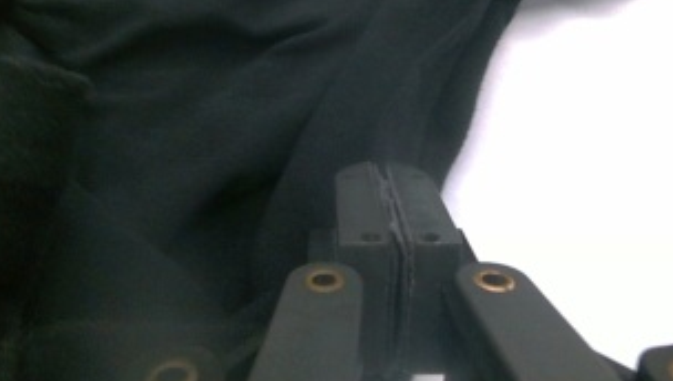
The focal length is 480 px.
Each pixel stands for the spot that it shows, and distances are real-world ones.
<question>For the log: distance between the point at column 612, row 213 and the point at column 71, row 63?</question>
<answer>roughly 19.3 centimetres</answer>
<question>For this image, is the point at column 592, row 116 less than 30 centimetres away from the camera? Answer yes or no.</question>
<answer>Yes.</answer>
<question>Can you tell if the point at column 291, row 134 is more than 8.1 centimetres away from the camera? Answer yes or no.</question>
<answer>Yes.</answer>
<question>Which is farther from the spot the photo was taken from, the point at column 71, row 63 or the point at column 224, row 198?</question>
<answer>That would be the point at column 71, row 63.</answer>
<question>Quick one: depth of the point at column 280, row 169?</question>
<answer>Its depth is about 14.8 centimetres.</answer>
